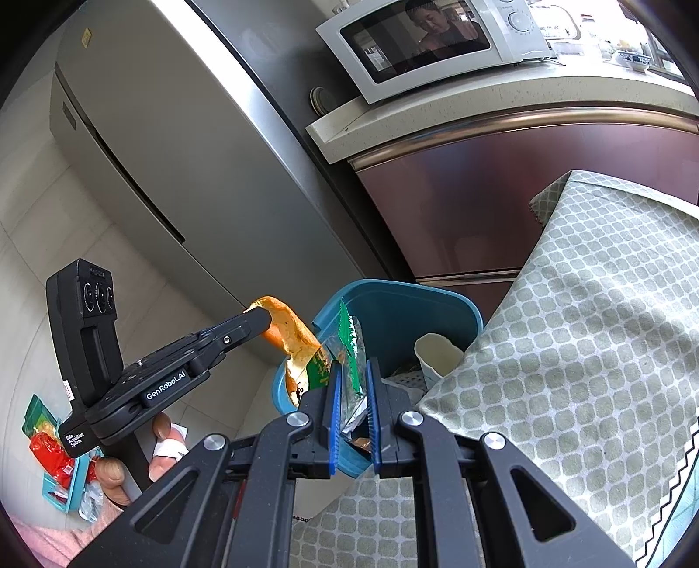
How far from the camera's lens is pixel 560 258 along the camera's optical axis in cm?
14.0

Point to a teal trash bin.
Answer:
(420,306)

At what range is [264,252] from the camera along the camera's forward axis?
58.4 centimetres

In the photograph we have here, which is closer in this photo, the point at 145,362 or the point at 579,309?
the point at 579,309

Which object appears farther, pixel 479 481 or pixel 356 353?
pixel 356 353

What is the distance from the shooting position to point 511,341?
0.130m

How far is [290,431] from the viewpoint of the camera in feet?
0.228

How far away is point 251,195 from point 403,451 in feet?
1.620

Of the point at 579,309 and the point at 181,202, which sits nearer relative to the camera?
the point at 579,309

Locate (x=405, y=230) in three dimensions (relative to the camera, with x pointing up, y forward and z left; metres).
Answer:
(0.146, 0.524, -0.111)

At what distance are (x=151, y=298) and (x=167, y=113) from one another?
2.911ft

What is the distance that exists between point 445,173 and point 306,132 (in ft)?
0.850

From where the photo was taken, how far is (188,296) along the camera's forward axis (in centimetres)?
106.7

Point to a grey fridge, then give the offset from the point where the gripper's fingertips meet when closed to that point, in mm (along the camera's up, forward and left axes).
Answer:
(175, 144), offset (353, 252, 353)

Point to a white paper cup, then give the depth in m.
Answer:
(437, 354), 0.282 m

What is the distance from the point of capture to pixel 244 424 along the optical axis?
4.186 ft

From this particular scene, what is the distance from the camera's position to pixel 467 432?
0.372 ft

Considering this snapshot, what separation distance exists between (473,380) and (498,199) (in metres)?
0.380

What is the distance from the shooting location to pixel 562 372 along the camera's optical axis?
0.335 feet

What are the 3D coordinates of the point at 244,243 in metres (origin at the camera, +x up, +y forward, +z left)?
(0.137, 0.575, 0.246)

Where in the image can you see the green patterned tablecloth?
(590, 328)
